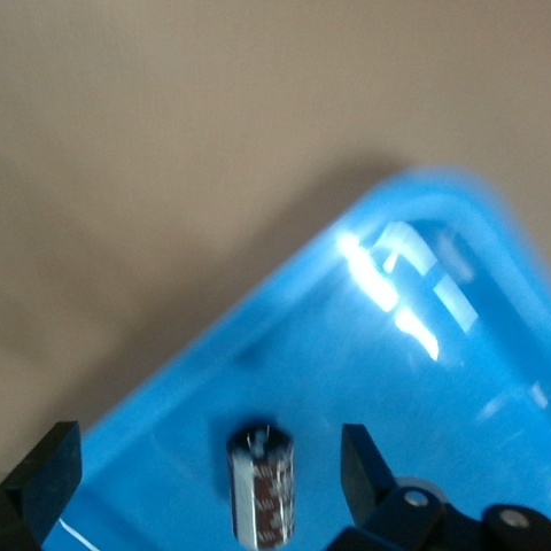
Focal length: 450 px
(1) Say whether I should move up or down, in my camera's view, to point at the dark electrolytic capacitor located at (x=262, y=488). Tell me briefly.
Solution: It has to go down to point at the dark electrolytic capacitor located at (x=262, y=488).
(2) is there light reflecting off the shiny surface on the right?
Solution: yes, there is.
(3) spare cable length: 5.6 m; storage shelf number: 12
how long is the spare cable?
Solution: the spare cable is 5.6 m long.
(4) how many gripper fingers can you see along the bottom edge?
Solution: there are two gripper fingers in view.
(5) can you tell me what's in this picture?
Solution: a small dark cylinder with pale markings sits in a shiny blue tray on a tan surface, with black gripper fingers at the bottom.
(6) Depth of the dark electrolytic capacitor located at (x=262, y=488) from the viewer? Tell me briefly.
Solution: Close to 19.0 centimeters.
